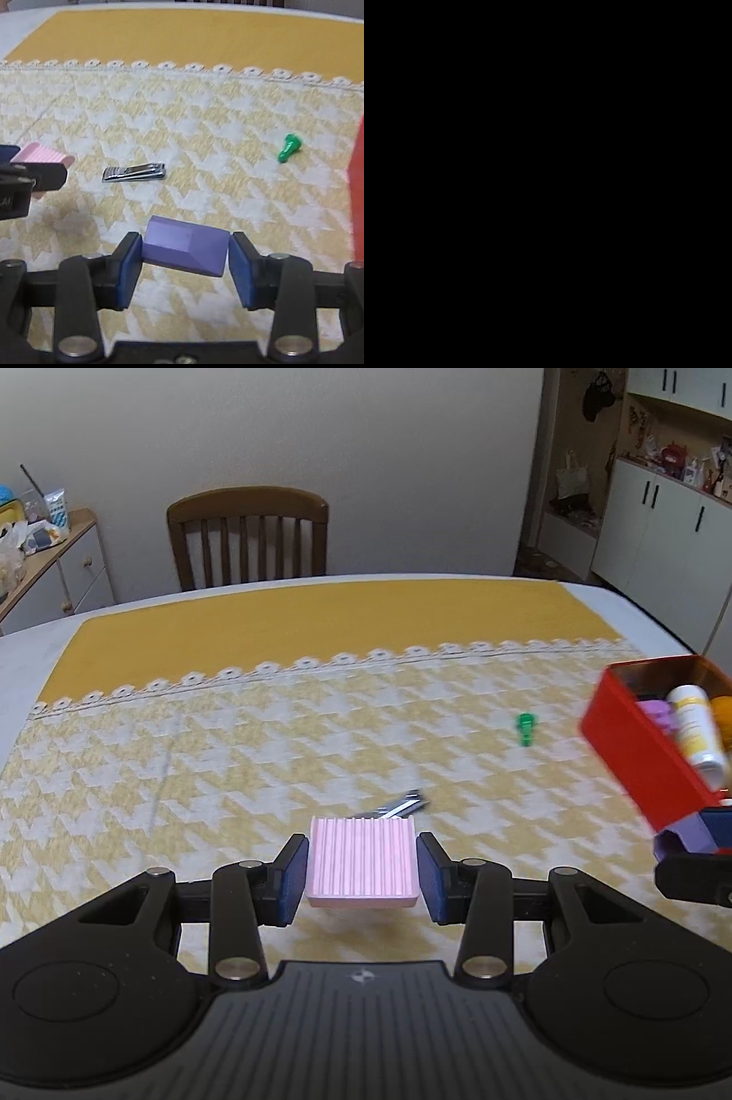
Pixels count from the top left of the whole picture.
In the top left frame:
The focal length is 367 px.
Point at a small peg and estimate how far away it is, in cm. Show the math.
Location: (290, 147)
Opposite edges: (284, 163), (296, 135)
Size in pixels = sqrt((296 - 284)**2 + (163 - 135)**2) = 30 px
Actual size ~ 2.7 cm
Depth = focal length * actual size / size in pixels = 367 * 2.7 / 30 = 33.0 cm
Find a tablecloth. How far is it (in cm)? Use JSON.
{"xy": [195, 114], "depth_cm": 37.8}
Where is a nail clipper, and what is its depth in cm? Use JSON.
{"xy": [135, 171], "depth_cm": 32.3}
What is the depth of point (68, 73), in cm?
46.7
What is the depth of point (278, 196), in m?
0.294
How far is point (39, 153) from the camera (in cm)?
24.3
